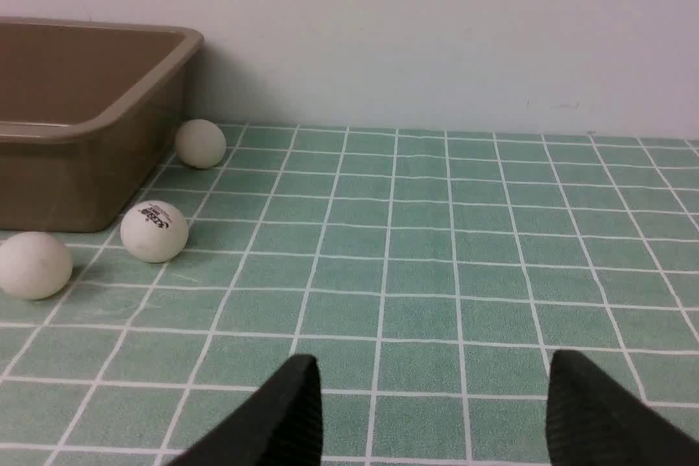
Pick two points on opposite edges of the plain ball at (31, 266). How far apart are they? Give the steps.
True size: about 4.0 cm
Endpoints: (31, 232), (31, 299)
Size in pixels = 299 - 232 = 67 px
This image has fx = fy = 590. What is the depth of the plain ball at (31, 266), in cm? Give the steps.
Distance = focal length * true size / size in pixels = 590 * 4.0 / 67 = 35.2 cm
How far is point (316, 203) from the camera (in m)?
0.460
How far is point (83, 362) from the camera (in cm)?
31.6
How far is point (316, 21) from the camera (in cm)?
52.4
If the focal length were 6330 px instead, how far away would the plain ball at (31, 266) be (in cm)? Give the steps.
Distance = focal length * true size / size in pixels = 6330 * 4.0 / 67 = 377.9 cm
